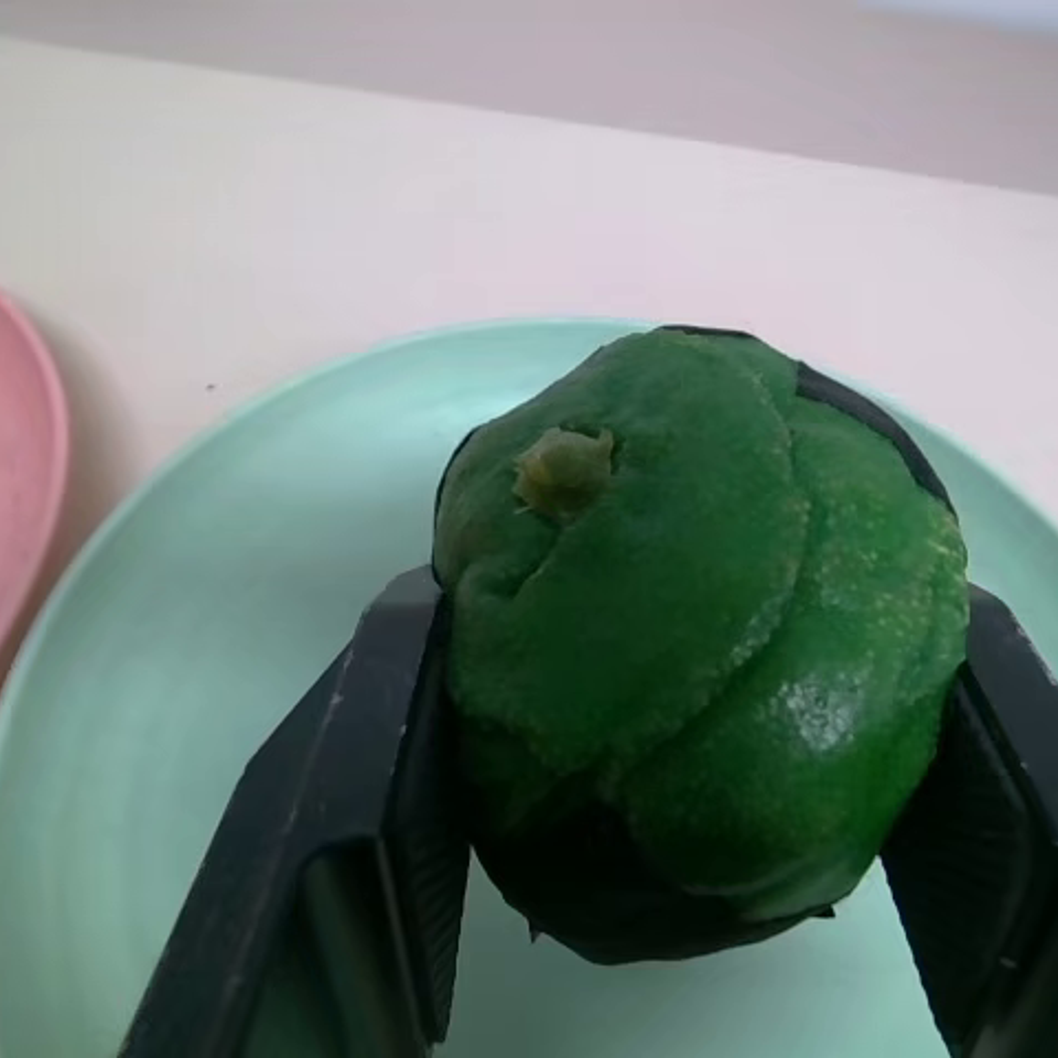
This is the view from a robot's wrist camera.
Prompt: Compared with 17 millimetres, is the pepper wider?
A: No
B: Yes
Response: B

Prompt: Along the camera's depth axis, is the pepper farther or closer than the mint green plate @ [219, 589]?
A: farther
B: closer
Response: B

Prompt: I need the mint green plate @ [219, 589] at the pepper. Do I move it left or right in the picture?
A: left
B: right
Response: B

